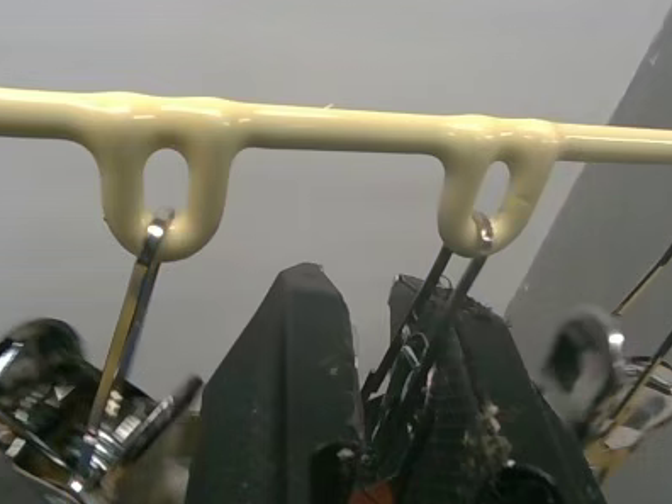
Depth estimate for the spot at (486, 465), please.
Approximately 6.8 cm.
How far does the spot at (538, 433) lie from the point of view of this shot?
Roughly 6.9 cm from the viewpoint.
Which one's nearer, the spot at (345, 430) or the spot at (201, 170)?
The spot at (345, 430), it seems.
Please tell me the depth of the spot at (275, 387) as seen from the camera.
Maybe 7.2 cm.
